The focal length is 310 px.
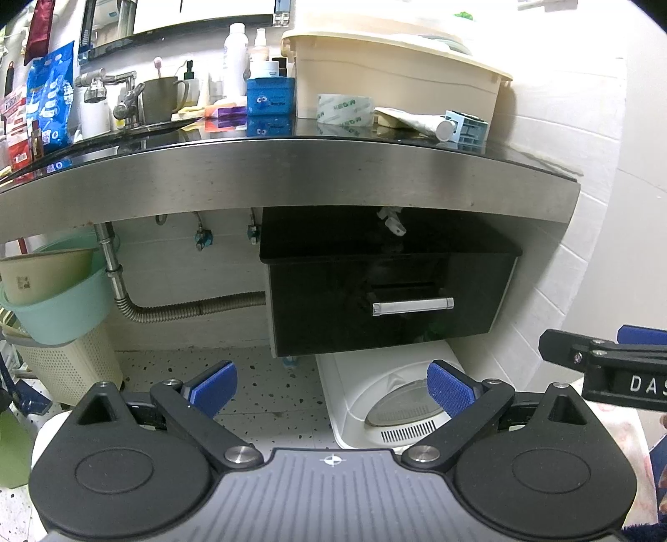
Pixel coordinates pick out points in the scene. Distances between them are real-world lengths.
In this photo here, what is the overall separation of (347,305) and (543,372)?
38.2 cm

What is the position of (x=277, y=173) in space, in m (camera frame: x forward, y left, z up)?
(0.298, 0.058, 0.119)

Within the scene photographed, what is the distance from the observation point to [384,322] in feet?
1.733

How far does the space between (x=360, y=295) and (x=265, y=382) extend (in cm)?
62.4

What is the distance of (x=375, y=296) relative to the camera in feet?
1.632

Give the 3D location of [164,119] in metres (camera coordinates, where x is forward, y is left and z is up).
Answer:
(0.585, 0.412, 0.410)

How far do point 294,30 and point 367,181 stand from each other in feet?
1.004

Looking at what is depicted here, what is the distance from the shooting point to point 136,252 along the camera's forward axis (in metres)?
0.791

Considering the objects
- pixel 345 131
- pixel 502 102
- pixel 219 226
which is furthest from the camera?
pixel 219 226

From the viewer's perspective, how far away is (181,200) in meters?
0.293

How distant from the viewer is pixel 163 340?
40.17 inches

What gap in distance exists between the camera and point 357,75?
42.8 cm

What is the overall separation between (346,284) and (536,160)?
0.414 metres

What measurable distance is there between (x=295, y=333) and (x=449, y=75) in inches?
21.06

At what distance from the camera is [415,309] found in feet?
1.613

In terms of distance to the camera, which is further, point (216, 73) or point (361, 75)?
point (216, 73)

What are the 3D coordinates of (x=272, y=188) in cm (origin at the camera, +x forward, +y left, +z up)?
(30.7, 6.5, 10.5)

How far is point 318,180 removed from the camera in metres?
0.311

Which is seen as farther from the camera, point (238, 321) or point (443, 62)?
point (238, 321)

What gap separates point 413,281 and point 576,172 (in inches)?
13.82

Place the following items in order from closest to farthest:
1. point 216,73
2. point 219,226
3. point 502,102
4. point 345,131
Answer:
1. point 345,131
2. point 502,102
3. point 216,73
4. point 219,226

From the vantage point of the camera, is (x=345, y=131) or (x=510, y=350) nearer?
(x=345, y=131)

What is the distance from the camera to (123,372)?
91.8 cm
